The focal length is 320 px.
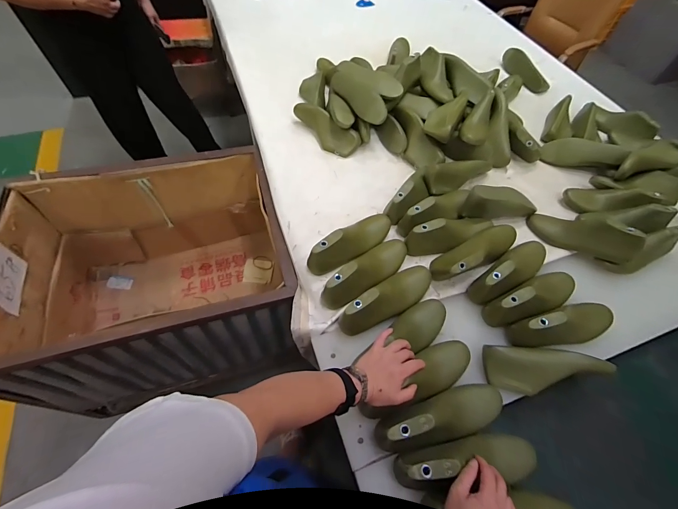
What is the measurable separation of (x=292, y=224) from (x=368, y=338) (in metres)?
0.351

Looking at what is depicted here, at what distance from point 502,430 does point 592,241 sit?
20.64 inches

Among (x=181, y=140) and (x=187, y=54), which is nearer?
(x=181, y=140)

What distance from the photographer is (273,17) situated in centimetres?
145.9

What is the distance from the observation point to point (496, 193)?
2.495ft

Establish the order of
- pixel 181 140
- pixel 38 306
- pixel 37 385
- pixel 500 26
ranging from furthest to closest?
1. pixel 181 140
2. pixel 500 26
3. pixel 38 306
4. pixel 37 385

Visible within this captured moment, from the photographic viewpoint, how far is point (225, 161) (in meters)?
0.993

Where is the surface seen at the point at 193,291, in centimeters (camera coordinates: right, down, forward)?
(-55.4, 13.9, 121.0)

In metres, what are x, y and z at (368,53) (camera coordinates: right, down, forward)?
(0.130, -0.873, 1.366)

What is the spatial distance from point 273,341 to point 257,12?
147.7cm

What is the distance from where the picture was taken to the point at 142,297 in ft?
3.837

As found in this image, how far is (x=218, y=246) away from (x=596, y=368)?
1221 millimetres

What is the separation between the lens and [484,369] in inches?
24.37

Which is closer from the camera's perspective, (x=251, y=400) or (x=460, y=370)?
(x=251, y=400)

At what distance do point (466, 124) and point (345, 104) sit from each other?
1.154ft

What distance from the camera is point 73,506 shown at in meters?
0.154

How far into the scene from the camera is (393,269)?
28.02 inches

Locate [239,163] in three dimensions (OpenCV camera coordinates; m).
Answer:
(-0.318, -0.288, 1.011)

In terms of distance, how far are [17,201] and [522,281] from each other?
131.3 cm

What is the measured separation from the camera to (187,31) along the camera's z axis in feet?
6.253

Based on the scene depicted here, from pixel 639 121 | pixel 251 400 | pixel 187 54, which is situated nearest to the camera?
pixel 251 400

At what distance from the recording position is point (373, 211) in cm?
85.6

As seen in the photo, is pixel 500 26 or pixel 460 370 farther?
pixel 500 26
